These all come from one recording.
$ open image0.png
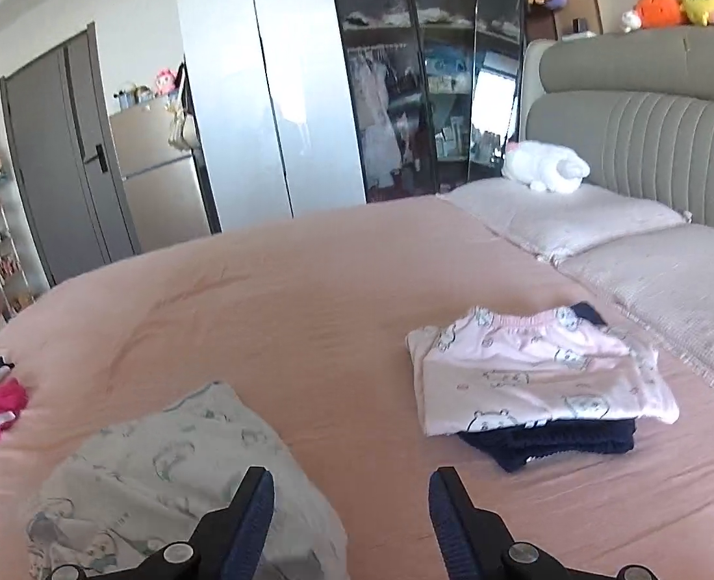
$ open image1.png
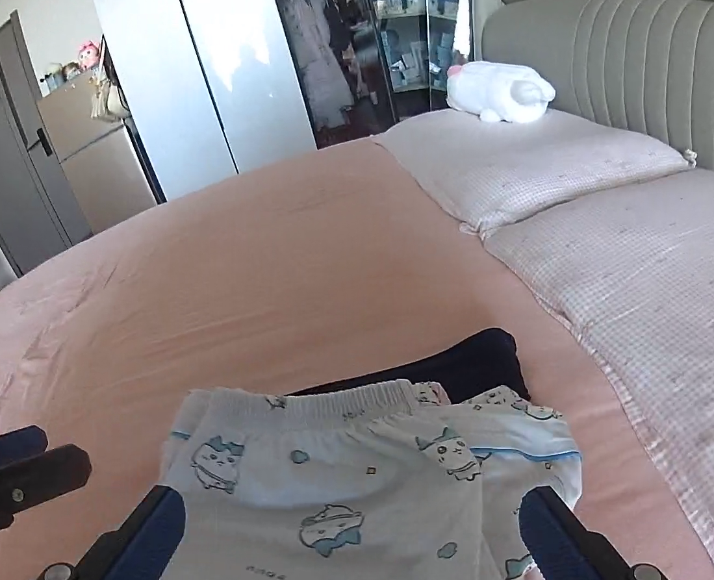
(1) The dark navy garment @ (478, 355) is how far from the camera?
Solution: 0.300m
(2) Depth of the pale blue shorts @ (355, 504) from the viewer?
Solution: 0.175m
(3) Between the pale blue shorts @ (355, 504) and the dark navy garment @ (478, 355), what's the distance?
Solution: 0.165m
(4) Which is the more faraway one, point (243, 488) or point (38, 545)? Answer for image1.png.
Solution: Point (38, 545)
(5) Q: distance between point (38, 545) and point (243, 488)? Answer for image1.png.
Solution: 0.267m
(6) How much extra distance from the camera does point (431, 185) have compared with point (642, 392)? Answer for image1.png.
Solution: 0.416m
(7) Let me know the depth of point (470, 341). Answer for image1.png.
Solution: 0.313m
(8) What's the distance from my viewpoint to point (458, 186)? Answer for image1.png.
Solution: 0.564m
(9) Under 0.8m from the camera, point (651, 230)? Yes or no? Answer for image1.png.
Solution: Yes
